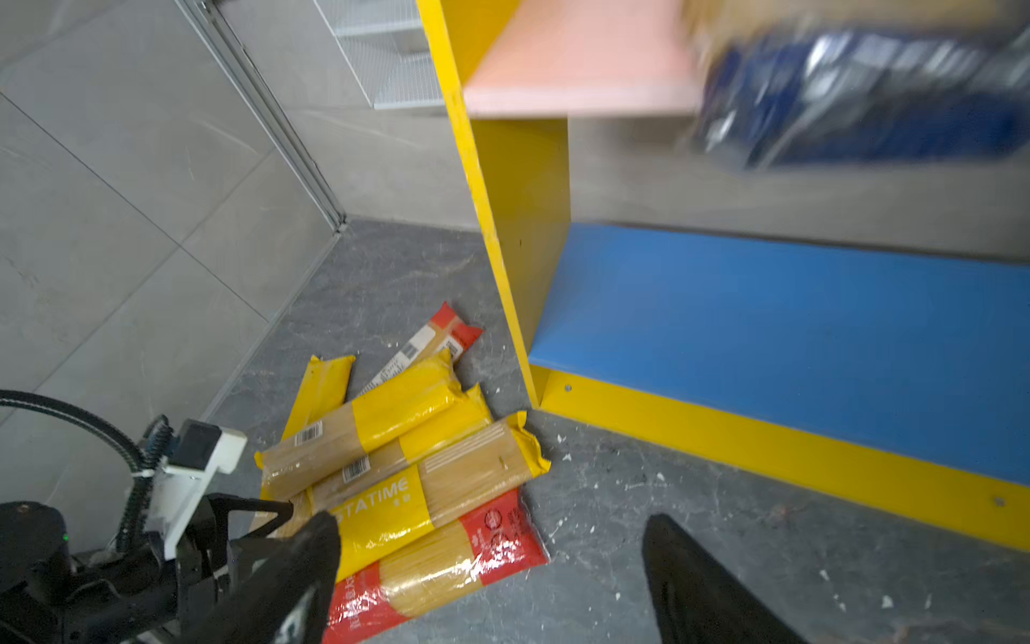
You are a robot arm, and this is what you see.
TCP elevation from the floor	0.386 meters
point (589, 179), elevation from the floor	0.107 meters
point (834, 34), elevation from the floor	0.438 meters
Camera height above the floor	0.490 meters
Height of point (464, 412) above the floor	0.028 meters
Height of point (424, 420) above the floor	0.037 meters
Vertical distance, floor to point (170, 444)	0.258 meters
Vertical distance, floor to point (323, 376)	0.029 meters
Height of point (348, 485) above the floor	0.033 meters
